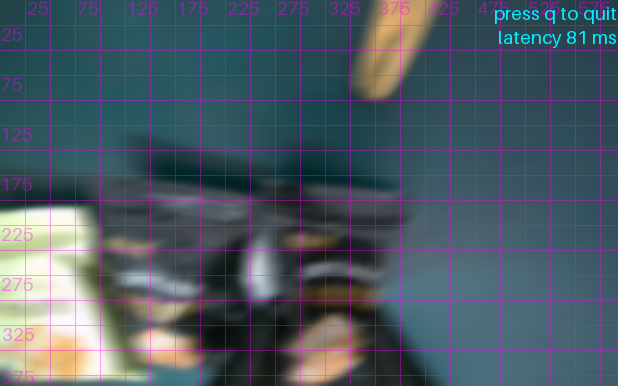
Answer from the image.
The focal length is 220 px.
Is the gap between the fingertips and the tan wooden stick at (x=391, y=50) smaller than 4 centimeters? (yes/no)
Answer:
no
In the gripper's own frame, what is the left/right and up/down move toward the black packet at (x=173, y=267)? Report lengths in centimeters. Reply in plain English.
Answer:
Shift it 4.5 centimeters to the left and 3.5 centimeters up.
